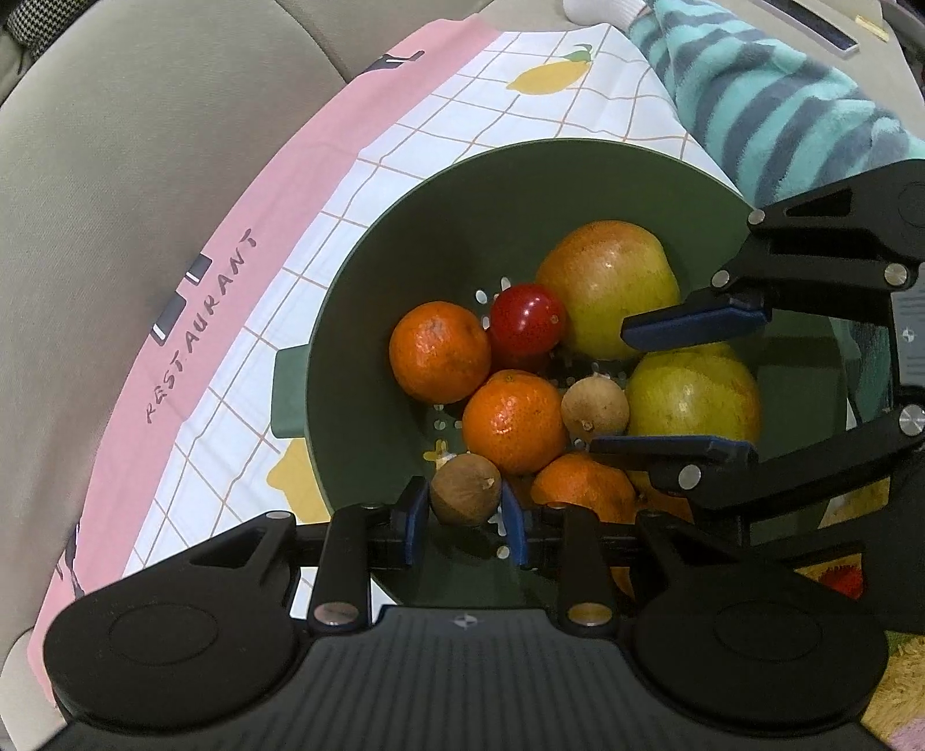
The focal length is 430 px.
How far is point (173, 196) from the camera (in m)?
0.279
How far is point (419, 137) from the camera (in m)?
0.279
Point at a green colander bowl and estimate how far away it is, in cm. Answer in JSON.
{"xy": [405, 231], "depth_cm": 16.4}
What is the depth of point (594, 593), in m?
0.066
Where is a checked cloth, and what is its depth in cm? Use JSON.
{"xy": [243, 370], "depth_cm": 25.0}
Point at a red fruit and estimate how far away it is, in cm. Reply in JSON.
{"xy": [528, 319], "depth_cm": 16.2}
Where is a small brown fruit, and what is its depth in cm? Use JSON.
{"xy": [466, 489], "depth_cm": 14.7}
